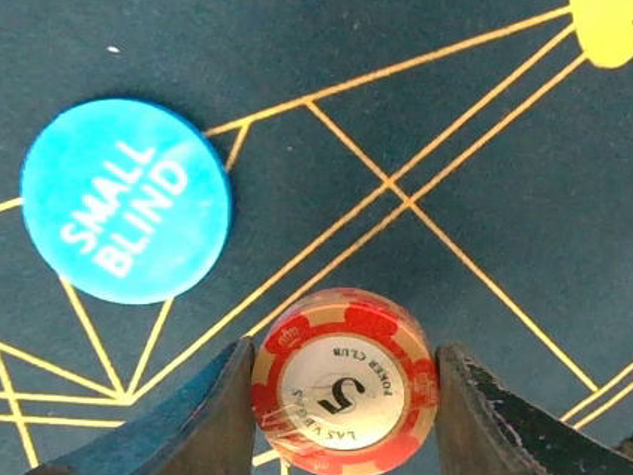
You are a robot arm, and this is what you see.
Operator: I'd like to know the width of the blue button at (124, 180).
Robot: around 5.0 centimeters
Operator: Depth reading at the blue button at (124, 180)?
Robot: around 15.3 centimeters
